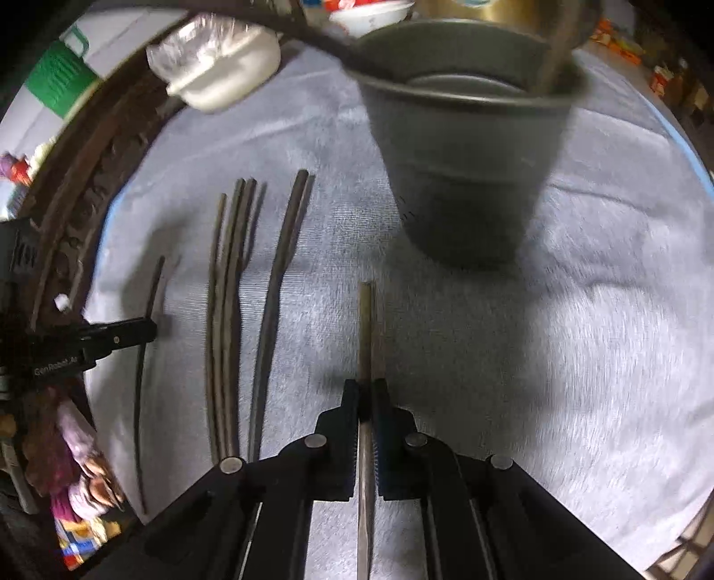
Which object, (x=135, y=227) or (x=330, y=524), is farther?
(x=135, y=227)

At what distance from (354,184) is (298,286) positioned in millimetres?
75

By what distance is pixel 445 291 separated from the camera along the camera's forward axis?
13.1cm

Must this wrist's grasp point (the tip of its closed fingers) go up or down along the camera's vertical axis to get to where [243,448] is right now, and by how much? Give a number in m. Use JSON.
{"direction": "down", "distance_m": 0.044}

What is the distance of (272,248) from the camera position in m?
0.167

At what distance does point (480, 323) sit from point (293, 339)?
0.097 metres

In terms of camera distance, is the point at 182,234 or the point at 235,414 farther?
the point at 182,234

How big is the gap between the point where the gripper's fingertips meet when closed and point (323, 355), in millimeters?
28

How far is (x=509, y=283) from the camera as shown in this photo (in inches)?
4.81

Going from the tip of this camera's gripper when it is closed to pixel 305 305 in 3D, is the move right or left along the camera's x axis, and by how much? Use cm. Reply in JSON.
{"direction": "left", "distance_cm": 3.2}

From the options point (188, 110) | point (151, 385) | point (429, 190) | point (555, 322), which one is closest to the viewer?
point (429, 190)

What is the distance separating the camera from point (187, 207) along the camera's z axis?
215 mm

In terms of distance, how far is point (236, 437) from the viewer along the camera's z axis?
14.2 centimetres

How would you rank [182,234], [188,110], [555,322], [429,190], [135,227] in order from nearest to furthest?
[429,190] → [555,322] → [182,234] → [135,227] → [188,110]

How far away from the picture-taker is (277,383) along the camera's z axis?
144 mm

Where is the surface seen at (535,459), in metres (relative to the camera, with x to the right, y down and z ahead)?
(0.084, 0.070, 0.099)

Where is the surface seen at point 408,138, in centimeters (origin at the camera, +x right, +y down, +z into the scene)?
(1.3, -4.9, 6.4)

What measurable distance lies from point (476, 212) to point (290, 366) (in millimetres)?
117

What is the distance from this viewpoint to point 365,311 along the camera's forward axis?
0.449ft

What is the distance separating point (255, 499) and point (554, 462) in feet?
0.432

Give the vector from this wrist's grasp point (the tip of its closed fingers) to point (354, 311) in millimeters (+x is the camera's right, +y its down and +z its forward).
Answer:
(-4, -38, 12)

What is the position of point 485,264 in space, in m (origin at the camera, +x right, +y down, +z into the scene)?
(0.061, -0.025, 0.124)

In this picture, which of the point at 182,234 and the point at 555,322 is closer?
the point at 555,322

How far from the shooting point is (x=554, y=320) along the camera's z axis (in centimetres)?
11.0

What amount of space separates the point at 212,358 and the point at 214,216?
0.392ft

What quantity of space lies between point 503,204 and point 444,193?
21mm

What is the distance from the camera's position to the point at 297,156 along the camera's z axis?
0.609 feet
